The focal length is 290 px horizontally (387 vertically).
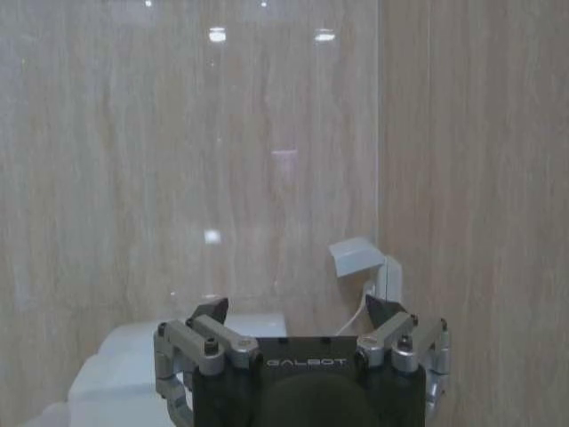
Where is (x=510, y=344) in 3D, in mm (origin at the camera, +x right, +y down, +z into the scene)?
(274, 117, 349)

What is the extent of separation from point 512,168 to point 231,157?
58.3 centimetres

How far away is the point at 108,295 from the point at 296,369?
0.792m

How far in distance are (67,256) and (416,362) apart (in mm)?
874

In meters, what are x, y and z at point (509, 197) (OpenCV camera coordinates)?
(0.271, -0.016, 0.348)

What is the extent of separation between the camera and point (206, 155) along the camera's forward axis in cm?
74.7

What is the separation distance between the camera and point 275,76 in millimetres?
738

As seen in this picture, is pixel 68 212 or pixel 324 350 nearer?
pixel 324 350

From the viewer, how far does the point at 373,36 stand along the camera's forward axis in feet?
2.429

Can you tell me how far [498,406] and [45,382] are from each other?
992 millimetres

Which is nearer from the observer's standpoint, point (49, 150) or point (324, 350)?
point (324, 350)

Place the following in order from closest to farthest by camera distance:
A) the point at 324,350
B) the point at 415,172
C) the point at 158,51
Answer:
the point at 324,350
the point at 415,172
the point at 158,51

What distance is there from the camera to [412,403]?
123 mm

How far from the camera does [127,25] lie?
70.5 centimetres

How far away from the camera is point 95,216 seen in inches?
29.23

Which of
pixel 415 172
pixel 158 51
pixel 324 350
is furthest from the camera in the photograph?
pixel 158 51

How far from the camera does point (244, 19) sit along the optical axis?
71.8 centimetres

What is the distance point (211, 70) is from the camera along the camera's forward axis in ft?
2.384

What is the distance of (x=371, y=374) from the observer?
0.129 metres

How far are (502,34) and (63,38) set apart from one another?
2.919ft

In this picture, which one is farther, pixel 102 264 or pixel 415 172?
pixel 102 264

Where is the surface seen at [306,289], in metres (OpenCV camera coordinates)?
(0.055, 0.149, 0.789)

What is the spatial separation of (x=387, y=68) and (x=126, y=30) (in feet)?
2.078
